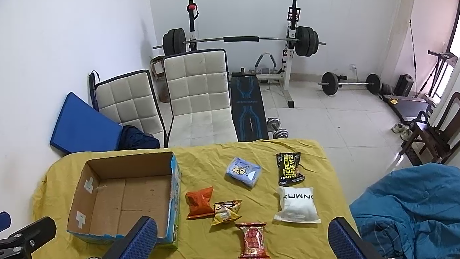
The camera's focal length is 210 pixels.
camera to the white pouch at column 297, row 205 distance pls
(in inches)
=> Roughly 20.6 in.
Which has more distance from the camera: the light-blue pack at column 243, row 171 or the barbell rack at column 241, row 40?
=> I think the barbell rack.
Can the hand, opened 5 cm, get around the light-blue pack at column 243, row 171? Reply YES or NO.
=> NO
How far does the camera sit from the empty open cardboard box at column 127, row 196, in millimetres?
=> I'd say 573 mm.
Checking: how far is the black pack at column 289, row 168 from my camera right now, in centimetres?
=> Somewhere near 64.2 cm.
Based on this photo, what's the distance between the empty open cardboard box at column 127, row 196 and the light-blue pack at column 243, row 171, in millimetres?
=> roughly 378 mm
